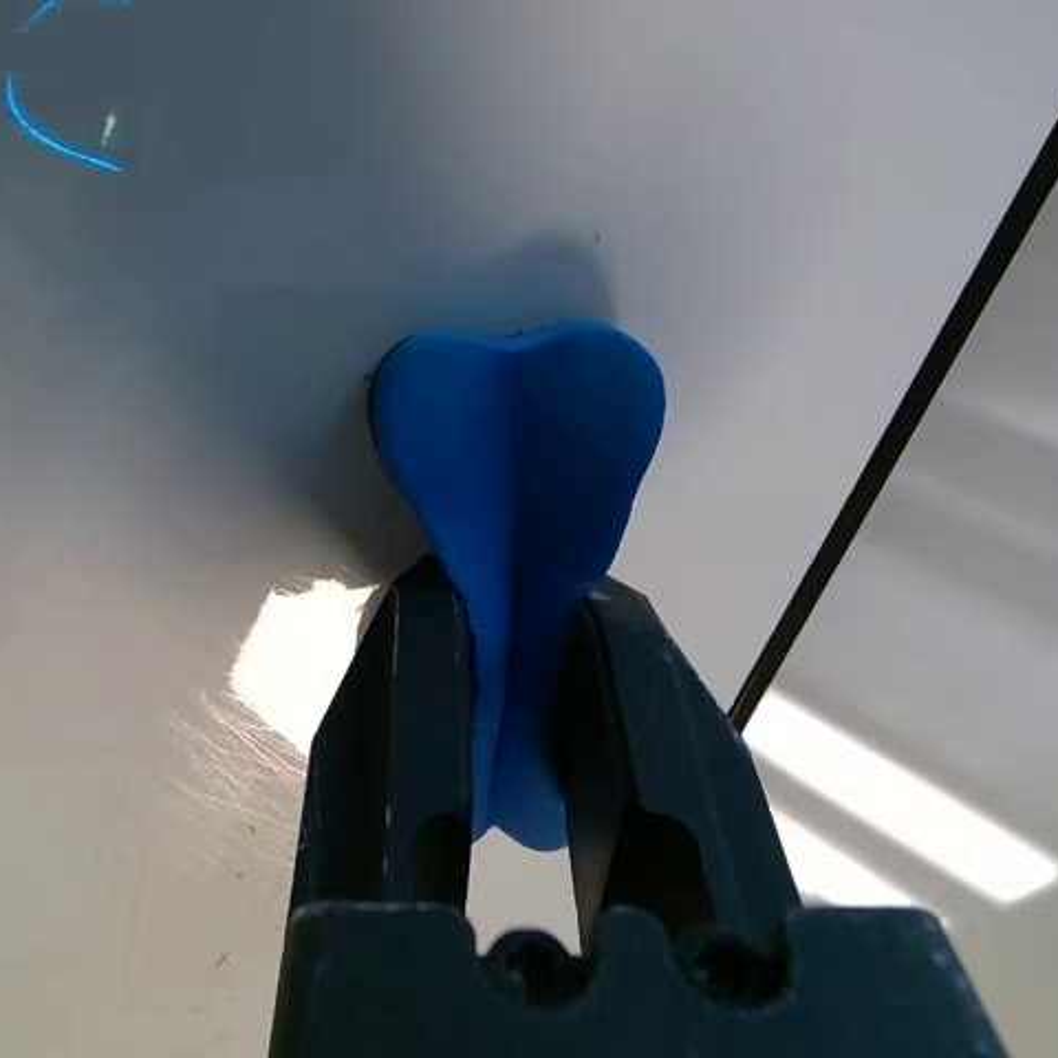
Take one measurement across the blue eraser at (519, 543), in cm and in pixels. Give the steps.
True size ≈ 6.8 cm
Opposite edges: (519, 336), (519, 840)
Apparent size = 840 - 336 = 504 px
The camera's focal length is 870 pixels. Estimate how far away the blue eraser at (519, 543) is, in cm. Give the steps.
Depth = focal length × true size / apparent size = 870 × 6.8 / 504 = 11.7 cm
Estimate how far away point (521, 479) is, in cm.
10.8
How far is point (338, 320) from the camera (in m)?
0.114
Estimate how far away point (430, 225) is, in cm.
11.2
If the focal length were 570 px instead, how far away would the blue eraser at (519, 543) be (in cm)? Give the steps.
Depth = focal length × true size / apparent size = 570 × 6.8 / 504 = 7.7 cm
